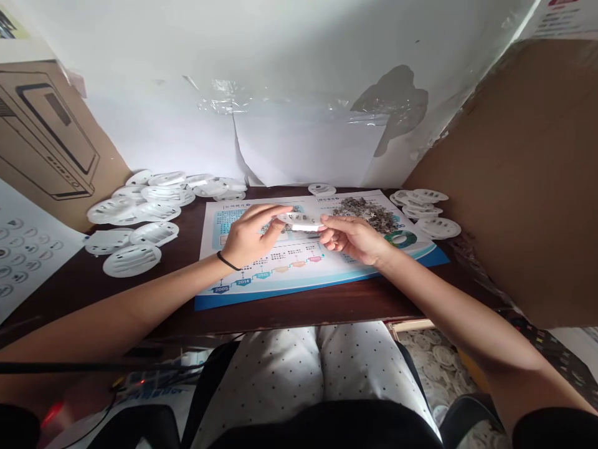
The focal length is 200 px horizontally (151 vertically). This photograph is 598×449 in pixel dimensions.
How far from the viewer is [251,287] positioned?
289 millimetres

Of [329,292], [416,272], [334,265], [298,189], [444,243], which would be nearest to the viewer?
[416,272]

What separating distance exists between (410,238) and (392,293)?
0.157m

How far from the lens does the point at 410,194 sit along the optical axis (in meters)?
0.425

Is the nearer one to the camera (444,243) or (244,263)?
(244,263)

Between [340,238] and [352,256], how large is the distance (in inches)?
1.54

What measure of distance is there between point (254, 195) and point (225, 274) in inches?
11.43

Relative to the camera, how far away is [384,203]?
18.49 inches

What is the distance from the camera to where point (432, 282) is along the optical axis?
241mm

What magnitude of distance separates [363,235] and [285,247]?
153 millimetres

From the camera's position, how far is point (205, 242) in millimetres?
358

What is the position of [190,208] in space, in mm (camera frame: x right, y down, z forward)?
(-229, -45, 442)

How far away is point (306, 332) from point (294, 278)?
0.228 meters

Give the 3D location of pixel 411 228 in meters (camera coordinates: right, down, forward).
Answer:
(0.241, 0.012, 0.406)

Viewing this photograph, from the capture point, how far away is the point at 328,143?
1.369 feet

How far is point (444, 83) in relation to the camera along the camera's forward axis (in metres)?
0.326

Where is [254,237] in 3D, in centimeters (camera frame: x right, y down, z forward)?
(-5.7, 2.3, 26.8)

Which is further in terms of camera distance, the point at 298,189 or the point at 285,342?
the point at 298,189

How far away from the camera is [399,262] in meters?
0.253

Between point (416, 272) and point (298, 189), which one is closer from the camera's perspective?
point (416, 272)

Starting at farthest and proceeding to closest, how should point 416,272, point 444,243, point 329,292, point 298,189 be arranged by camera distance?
point 298,189
point 444,243
point 329,292
point 416,272

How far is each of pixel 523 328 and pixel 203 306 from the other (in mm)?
500

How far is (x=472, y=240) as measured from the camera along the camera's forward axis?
1.160 ft
